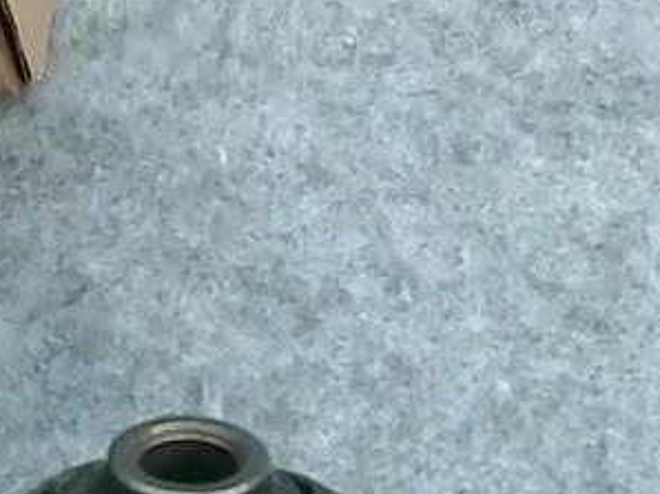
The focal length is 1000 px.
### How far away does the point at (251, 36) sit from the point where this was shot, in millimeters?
189 millimetres

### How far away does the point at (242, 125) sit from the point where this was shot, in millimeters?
181 millimetres

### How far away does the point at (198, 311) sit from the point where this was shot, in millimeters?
166 millimetres

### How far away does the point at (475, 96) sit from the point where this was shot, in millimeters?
187 millimetres

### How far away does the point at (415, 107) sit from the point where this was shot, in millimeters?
185 millimetres

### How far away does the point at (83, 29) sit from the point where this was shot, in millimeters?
187 millimetres

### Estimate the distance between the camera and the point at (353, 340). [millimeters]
166 millimetres

